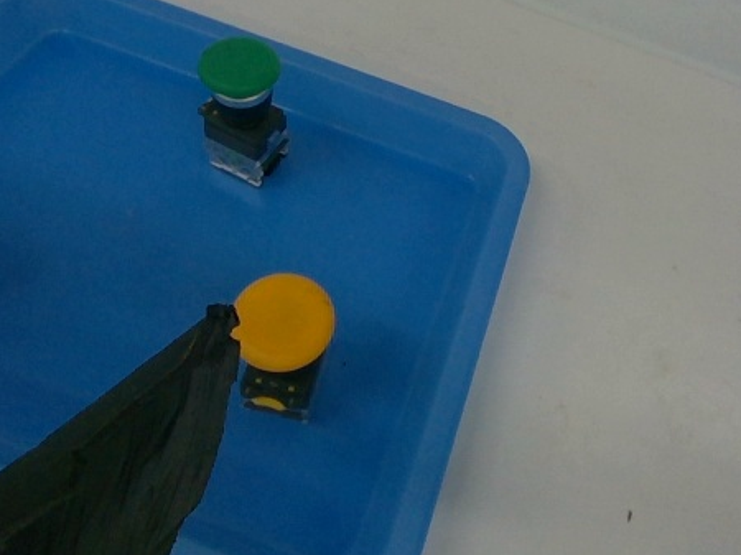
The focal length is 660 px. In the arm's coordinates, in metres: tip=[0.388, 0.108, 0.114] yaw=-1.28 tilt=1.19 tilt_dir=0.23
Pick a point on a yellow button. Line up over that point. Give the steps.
Yellow button: pixel (284, 320)
Going straight down, the gripper lands at: (389, 552)
Gap right in the image ≈ -0.048 m
Gap up in the image ≈ 0.064 m
Image right, in the arm's axes = (cos(yaw), sin(yaw)) = (cos(-1.28), sin(-1.28)) = (0.287, -0.958)
Image up, in the arm's axes = (-sin(yaw), cos(yaw)) = (0.958, 0.287)
Move = gap right * image right + gap up * image up = -0.048 * (0.287, -0.958) + 0.064 * (0.958, 0.287) = (0.048, 0.064) m
New position = tip + move = (0.388, 0.108) + (0.048, 0.064) = (0.436, 0.172) m
Distance to move = sqrt(0.048^2 + 0.064^2) = 0.080 m
Lined up before moving (within 0.02 m)? 0.080 >= 0.02, so no
